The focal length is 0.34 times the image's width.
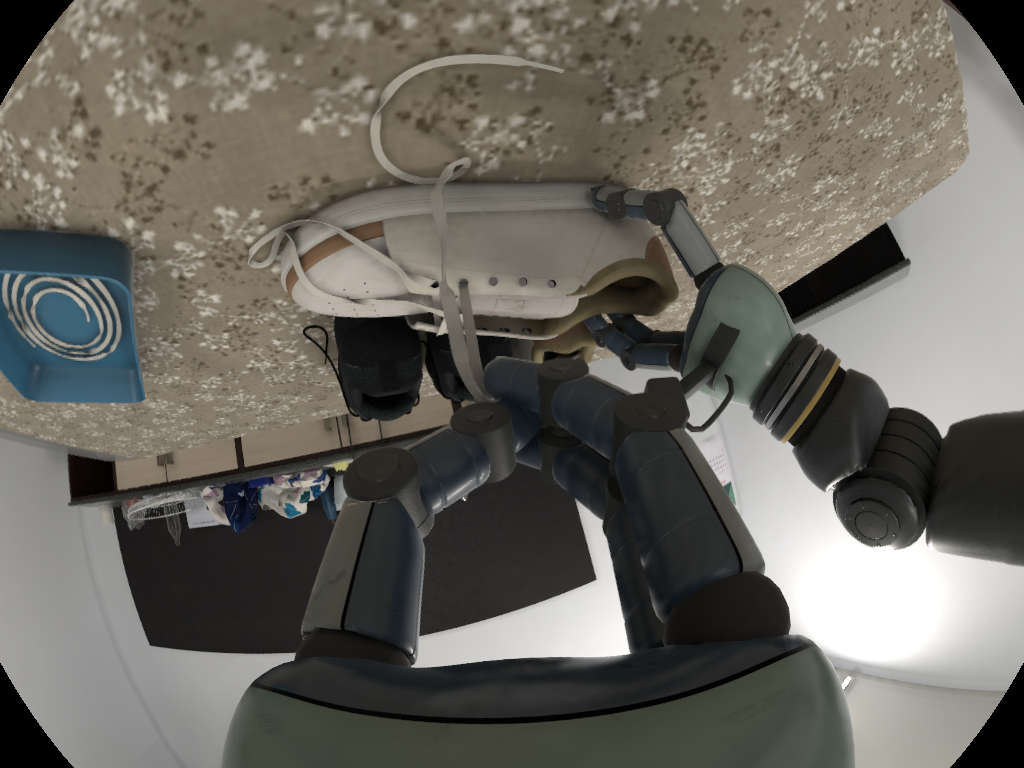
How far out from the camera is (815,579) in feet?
3.758

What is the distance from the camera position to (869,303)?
834mm

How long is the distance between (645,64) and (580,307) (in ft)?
0.612

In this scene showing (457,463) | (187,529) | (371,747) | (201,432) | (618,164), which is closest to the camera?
(371,747)

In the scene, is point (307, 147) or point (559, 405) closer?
point (559, 405)

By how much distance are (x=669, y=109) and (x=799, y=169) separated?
0.198m

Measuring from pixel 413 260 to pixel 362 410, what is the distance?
0.203 metres

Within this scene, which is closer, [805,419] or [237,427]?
[805,419]

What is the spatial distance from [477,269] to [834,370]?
20.0 centimetres

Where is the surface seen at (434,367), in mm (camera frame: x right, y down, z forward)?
(-92, -20, 410)

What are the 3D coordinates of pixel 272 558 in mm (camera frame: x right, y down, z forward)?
(-1041, 758, 1146)

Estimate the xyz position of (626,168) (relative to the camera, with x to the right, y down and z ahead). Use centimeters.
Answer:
(8.5, -16.1, 21.8)

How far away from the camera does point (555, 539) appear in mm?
1447

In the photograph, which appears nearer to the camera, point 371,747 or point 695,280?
point 371,747

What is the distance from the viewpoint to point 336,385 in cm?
50.5

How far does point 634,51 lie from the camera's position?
0.118 metres

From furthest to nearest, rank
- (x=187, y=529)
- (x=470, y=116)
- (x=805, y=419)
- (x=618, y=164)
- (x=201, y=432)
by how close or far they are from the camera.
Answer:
1. (x=187, y=529)
2. (x=201, y=432)
3. (x=618, y=164)
4. (x=470, y=116)
5. (x=805, y=419)

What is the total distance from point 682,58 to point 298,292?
274 mm

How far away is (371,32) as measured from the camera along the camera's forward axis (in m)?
0.086

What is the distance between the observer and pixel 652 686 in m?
0.023

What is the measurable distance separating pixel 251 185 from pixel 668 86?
0.251 m

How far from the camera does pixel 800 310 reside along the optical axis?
0.847m

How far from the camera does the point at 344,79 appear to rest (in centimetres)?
10.5
